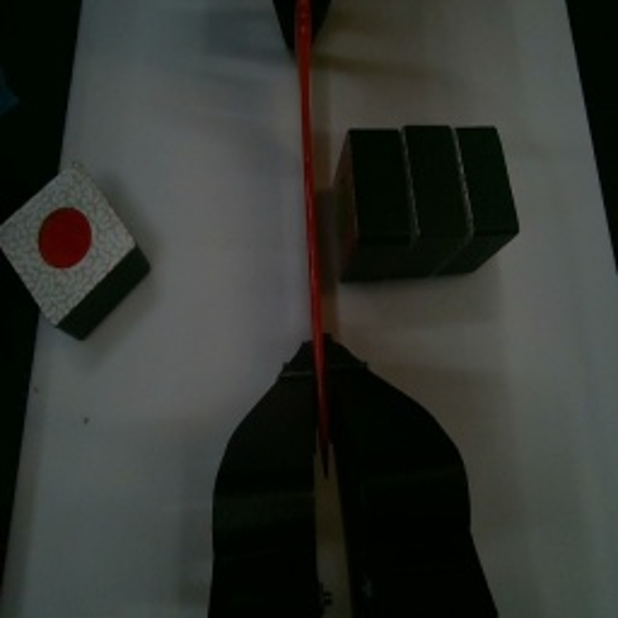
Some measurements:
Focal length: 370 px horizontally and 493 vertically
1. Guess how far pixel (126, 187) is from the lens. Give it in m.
0.155 m
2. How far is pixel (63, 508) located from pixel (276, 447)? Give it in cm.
10.1 cm
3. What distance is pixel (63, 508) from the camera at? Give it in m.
0.134 m
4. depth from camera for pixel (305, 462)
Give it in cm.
7.8 cm
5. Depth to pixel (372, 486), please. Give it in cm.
7.3 cm
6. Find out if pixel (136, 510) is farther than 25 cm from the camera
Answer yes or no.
No
